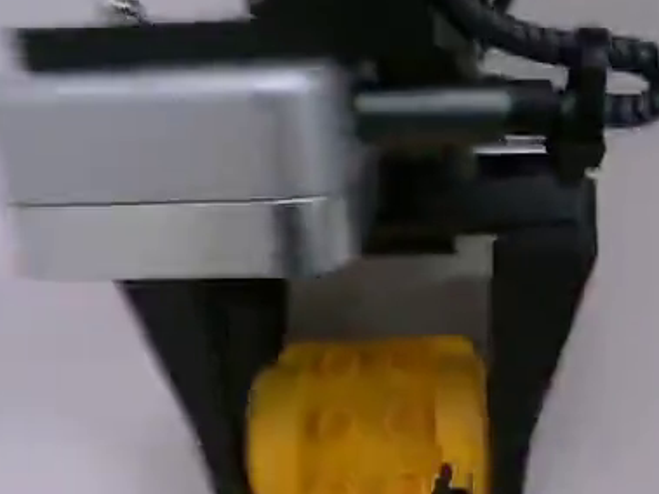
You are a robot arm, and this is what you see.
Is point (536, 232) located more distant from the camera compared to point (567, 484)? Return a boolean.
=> False
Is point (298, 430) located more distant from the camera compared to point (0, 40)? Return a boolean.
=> False
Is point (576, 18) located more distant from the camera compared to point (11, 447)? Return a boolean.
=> True
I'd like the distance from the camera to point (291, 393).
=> 158mm.
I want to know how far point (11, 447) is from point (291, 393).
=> 98mm.
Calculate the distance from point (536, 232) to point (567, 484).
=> 79mm.
